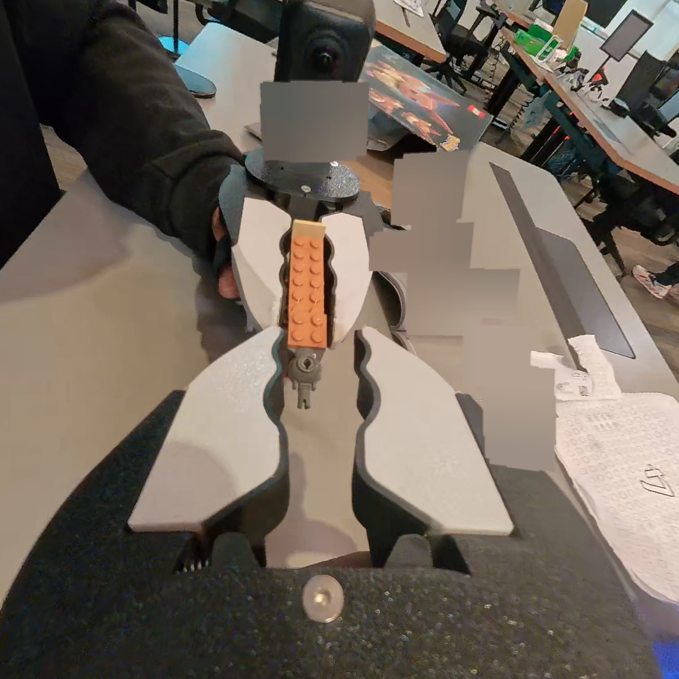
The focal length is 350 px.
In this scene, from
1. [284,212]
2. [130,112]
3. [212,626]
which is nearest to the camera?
[212,626]

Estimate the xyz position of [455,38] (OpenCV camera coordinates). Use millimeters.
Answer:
(1077, -2849, 3543)

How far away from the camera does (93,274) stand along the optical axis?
26.6 centimetres

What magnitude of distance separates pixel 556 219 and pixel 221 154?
25.25 inches

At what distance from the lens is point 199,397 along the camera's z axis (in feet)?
0.292

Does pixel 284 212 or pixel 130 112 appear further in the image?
pixel 130 112

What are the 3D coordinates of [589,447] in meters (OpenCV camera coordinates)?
(0.236, 0.104, 0.342)

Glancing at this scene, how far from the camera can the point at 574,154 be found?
120.77 inches

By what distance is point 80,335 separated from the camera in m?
0.236

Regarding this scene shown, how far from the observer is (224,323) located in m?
0.286

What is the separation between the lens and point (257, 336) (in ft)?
0.383

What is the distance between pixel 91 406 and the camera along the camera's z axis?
213 millimetres

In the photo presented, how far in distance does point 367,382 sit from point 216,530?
2.11 inches

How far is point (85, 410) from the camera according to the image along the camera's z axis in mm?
211

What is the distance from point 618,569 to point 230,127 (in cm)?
61.8

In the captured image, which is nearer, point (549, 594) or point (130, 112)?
point (549, 594)

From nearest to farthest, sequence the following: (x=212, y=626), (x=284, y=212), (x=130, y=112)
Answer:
(x=212, y=626)
(x=284, y=212)
(x=130, y=112)

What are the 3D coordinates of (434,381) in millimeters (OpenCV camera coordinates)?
(26, 12, 100)

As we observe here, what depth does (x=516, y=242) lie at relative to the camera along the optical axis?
1.877ft

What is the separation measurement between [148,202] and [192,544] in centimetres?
32.3

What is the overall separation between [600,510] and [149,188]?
47.5 cm

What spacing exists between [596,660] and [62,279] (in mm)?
332
